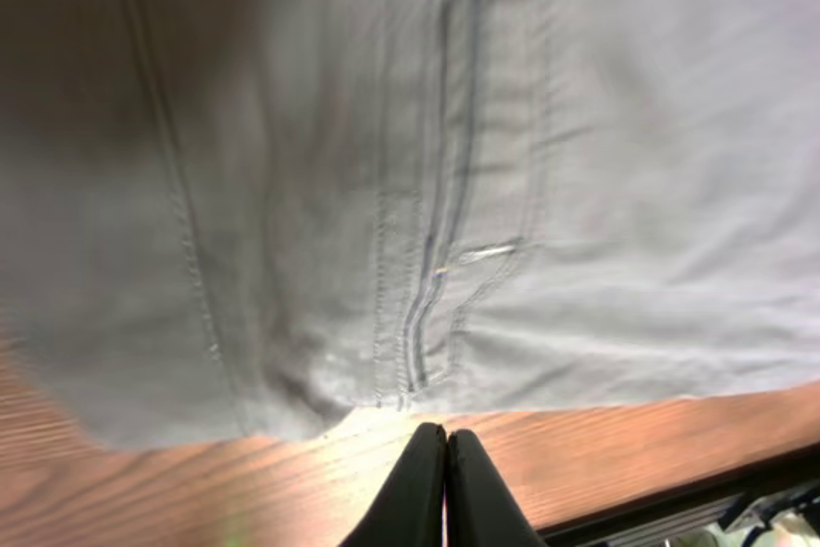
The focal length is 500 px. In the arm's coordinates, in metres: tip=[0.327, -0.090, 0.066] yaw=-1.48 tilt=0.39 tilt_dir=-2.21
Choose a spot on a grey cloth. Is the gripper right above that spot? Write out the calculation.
Grey cloth: pixel (329, 203)
Spot straight below the gripper: (372, 225)
Offset right in the picture ≈ -0.012 m
Offset up in the picture ≈ 0.009 m
Picture right, in the arm's axes = (cos(yaw), sin(yaw)) = (cos(-1.48), sin(-1.48)) = (0.091, -0.996)
Picture up, in the arm's axes = (-sin(yaw), cos(yaw)) = (0.996, 0.091)
Move = offset right * picture right + offset up * picture up = -0.012 * (0.091, -0.996) + 0.009 * (0.996, 0.091) = (0.008, 0.013) m
Target = tip + move = (0.327, -0.090) + (0.008, 0.013) = (0.335, -0.077) m
Length of the move = sqrt(0.008^2 + 0.013^2) = 0.015 m
Lined up (within 0.02 m)? 0.015 < 0.02, so yes
